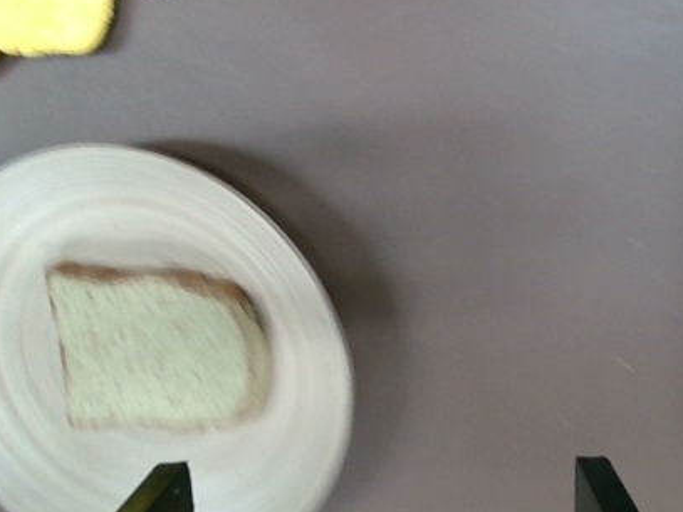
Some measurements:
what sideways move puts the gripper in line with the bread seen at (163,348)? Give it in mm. About 163 millimetres to the left.
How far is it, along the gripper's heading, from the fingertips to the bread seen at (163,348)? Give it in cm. Looks like 26.8 centimetres.
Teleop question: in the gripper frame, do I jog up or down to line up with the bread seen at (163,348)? It's down in the gripper's frame.
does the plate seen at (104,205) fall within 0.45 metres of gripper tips yes
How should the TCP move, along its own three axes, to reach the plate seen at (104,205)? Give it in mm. It's 190 millimetres to the left, 49 millimetres up and 252 millimetres forward.
